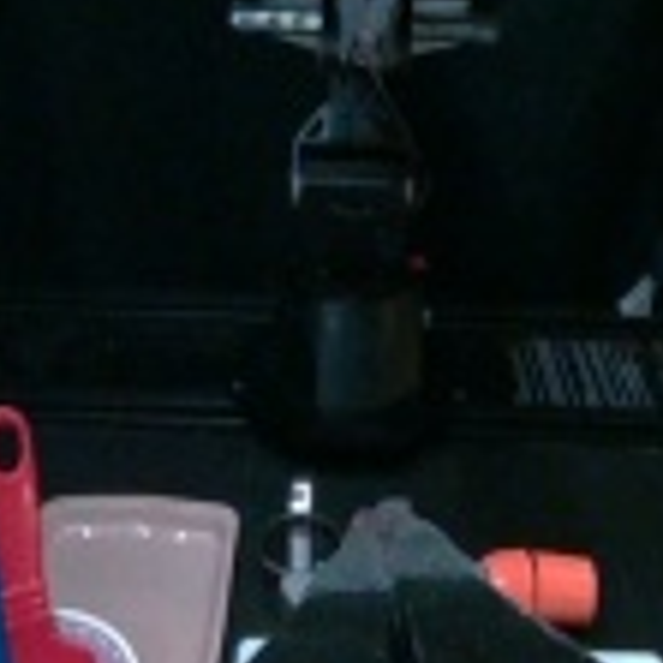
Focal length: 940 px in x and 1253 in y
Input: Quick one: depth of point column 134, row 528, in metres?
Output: Around 0.657 metres.
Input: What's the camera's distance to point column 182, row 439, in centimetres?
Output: 76.4 centimetres or so.
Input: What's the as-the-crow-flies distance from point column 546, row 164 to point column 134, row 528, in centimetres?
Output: Roughly 47.5 centimetres.
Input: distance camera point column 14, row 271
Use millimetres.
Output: About 964 millimetres.
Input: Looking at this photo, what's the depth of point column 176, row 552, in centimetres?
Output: Somewhere near 64.1 centimetres.
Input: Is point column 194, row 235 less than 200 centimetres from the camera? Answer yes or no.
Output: Yes.
